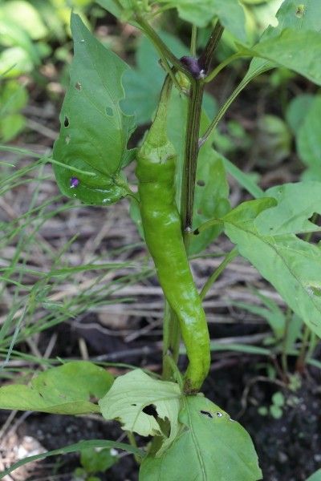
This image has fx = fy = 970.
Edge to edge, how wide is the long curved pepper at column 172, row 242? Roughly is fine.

roughly 17 mm

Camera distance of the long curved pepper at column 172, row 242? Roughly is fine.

roughly 489 mm

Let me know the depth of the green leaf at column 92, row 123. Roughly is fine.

roughly 476 mm

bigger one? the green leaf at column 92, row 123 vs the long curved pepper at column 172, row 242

the long curved pepper

